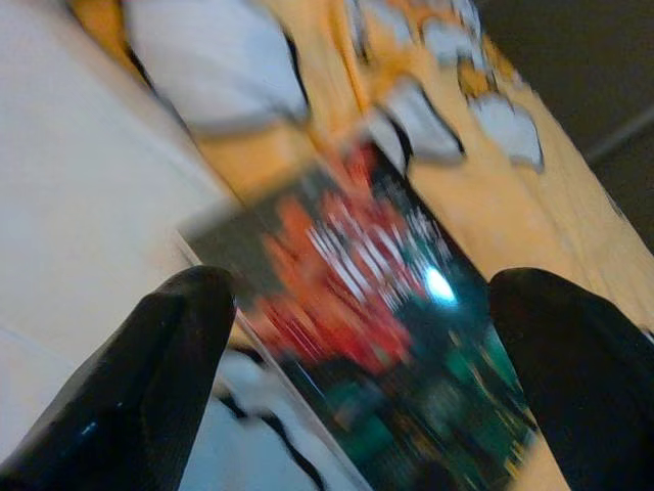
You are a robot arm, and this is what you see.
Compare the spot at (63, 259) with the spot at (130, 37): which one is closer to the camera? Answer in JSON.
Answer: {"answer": "spot at (63, 259)"}
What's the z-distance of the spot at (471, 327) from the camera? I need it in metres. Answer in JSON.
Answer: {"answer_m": 0.236}
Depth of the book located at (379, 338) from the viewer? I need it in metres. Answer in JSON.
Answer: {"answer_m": 0.209}
